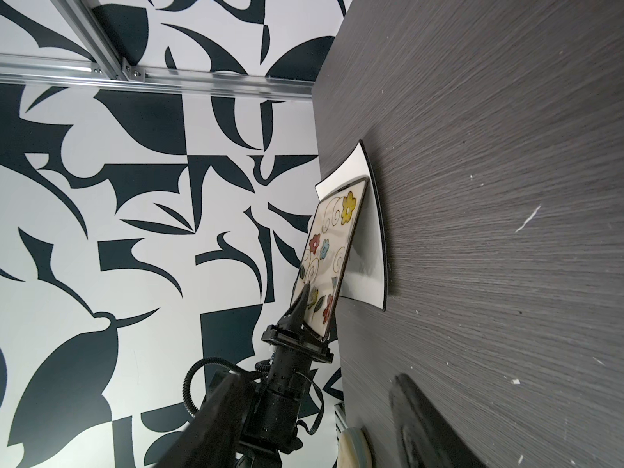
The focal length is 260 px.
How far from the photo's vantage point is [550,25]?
15.9 cm

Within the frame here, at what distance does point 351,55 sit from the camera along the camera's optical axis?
0.411m

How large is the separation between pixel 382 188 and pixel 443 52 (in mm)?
155

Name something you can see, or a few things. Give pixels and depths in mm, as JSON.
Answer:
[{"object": "cream floral plate", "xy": [326, 250], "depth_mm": 423}, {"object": "white square plate", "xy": [369, 242], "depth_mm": 375}]

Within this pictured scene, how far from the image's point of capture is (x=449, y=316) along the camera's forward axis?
25.6 centimetres

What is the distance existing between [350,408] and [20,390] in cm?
61.5

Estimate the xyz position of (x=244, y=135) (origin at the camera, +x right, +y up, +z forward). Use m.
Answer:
(-0.159, 0.217, 0.625)

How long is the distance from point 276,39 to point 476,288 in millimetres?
529

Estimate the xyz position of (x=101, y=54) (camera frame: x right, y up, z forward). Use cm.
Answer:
(-36.5, 29.4, 47.0)

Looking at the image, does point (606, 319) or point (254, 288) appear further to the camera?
point (254, 288)

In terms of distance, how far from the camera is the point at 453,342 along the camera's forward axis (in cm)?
25.3

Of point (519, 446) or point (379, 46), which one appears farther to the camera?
point (379, 46)

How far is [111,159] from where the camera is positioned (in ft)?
1.798

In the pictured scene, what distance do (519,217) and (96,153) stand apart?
2.290ft

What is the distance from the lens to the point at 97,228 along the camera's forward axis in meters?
0.533

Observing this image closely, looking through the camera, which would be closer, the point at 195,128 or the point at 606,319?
the point at 606,319

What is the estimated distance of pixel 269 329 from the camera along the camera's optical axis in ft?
1.259

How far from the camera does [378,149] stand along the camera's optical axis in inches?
14.10
